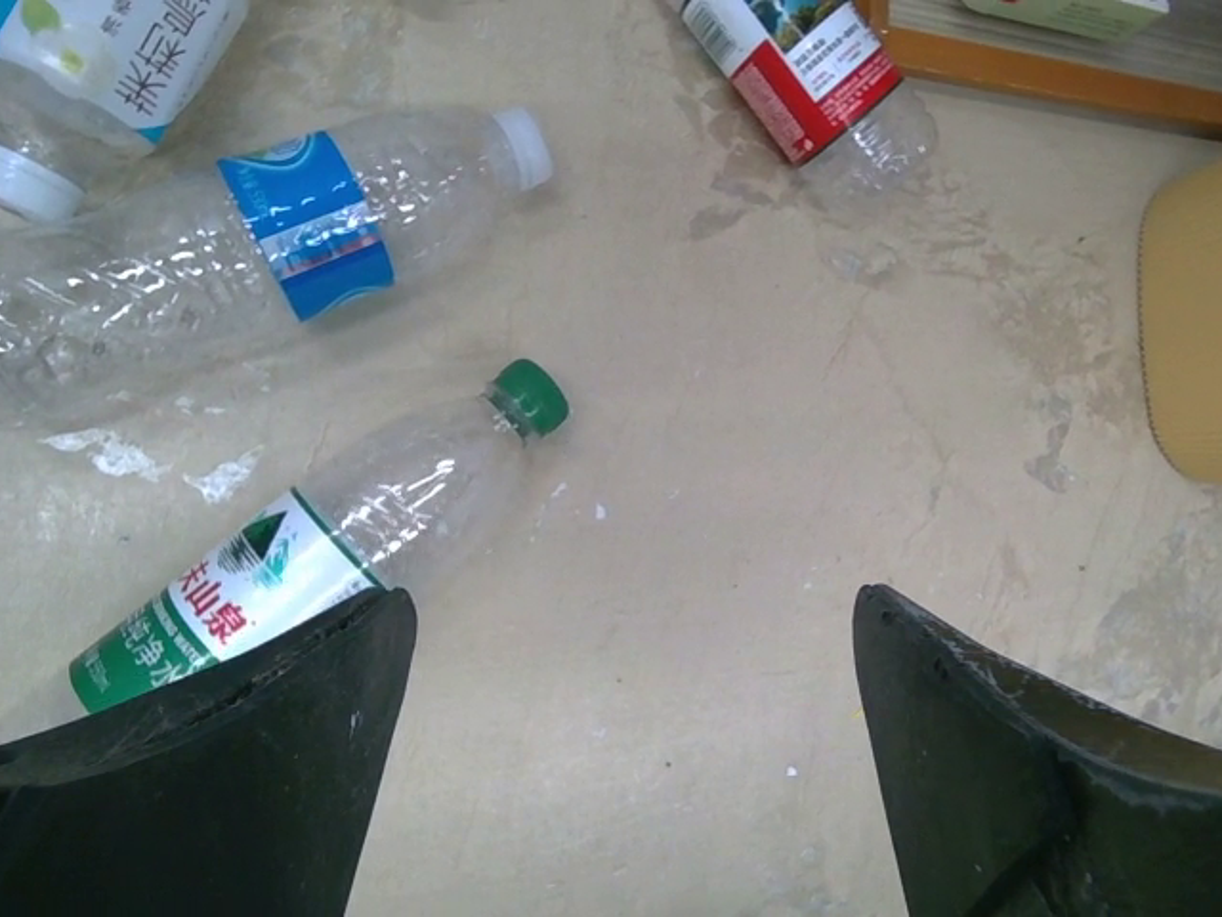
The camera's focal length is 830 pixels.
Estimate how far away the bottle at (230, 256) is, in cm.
30.9
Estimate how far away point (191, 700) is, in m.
0.090
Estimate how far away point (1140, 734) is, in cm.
8.2
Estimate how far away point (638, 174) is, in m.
0.392
